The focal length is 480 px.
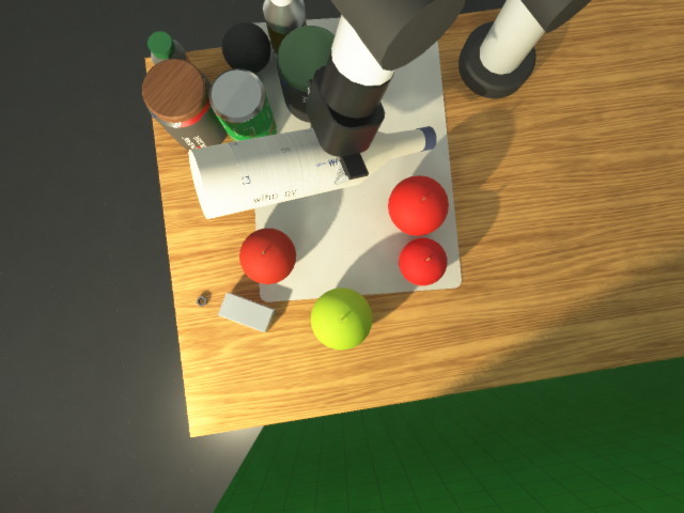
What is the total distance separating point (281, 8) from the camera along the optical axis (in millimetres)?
575

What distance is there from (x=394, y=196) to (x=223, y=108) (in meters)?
0.23

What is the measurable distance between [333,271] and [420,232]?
13.2 cm

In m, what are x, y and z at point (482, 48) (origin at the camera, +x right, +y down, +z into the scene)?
(0.191, -0.282, 0.645)

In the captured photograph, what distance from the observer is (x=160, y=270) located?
4.586 feet

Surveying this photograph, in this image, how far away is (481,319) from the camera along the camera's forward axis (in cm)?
65.6

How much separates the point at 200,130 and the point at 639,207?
613 mm

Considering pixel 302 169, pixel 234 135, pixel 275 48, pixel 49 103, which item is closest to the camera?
pixel 302 169

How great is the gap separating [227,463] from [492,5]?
159.8cm

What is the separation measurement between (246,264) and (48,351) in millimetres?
1090

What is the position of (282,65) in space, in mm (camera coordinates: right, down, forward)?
(-71, -230, 573)

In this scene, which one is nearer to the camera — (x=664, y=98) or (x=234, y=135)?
(x=234, y=135)

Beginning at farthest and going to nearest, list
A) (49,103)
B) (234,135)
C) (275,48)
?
1. (49,103)
2. (275,48)
3. (234,135)

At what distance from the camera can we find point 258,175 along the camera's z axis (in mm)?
502

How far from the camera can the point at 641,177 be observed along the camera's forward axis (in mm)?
679

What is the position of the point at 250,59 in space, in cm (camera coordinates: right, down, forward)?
(-12.2, -26.2, 63.2)

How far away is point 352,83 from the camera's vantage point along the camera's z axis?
0.41 metres

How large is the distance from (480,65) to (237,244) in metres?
0.42

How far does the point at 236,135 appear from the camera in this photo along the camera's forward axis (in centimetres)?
60.1

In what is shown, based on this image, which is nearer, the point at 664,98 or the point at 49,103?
the point at 664,98

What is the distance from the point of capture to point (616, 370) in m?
1.23

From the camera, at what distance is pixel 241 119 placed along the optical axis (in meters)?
0.55
